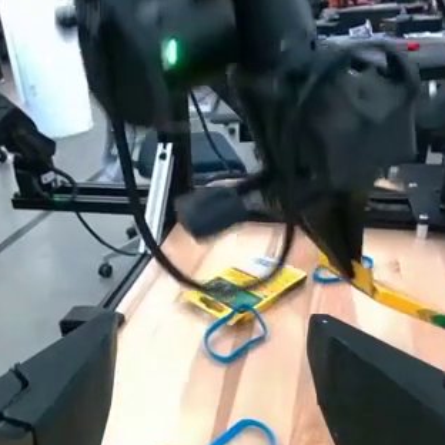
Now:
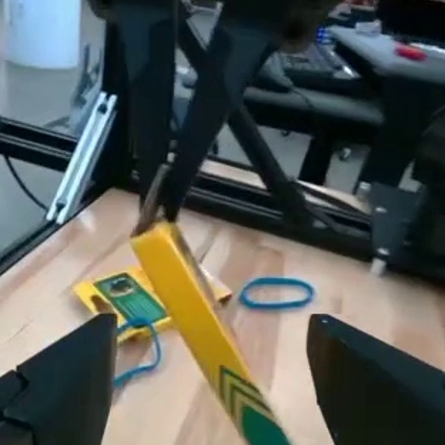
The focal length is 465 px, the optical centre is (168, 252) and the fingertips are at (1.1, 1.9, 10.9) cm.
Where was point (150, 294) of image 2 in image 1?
[242, 287]
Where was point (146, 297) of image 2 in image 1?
[240, 290]
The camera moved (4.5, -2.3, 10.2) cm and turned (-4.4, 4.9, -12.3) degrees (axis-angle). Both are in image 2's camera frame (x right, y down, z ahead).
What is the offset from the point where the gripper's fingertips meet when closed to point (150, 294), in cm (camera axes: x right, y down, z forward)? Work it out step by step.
Match in image 1: (242, 287)
Lens distortion: small
Corrected for the turn = (242, 287) rotated by (4.4, -4.9, 12.3) degrees = (197, 262)
Shift in x = 197 - 150 = 47 px
Pixels from centre = 197 - 168 = 29 px
Depth = (focal length * move right - pixels from centre * move ahead) / shift = (465 * 4.5 - 29 * 10.2) / 47 = (2092.5 - 295.8) / 47 = 1796.7 / 47 = 38.2 cm
Right of the camera = (x - centre x) * depth / focal length = (150 - 168) * 38.2 / 465 = -1.5 cm
Down from the camera = (y - centre y) * depth / focal length = (294 - 252) * 38.2 / 465 = 3.5 cm
From the fingertips = (right, down, depth) - fingertips = (-1.5, 3.5, 38.2) - (1.1, 1.9, 10.9) = (-2.6, 1.6, 27.3) cm
Would the fingertips close on that exact spot? no
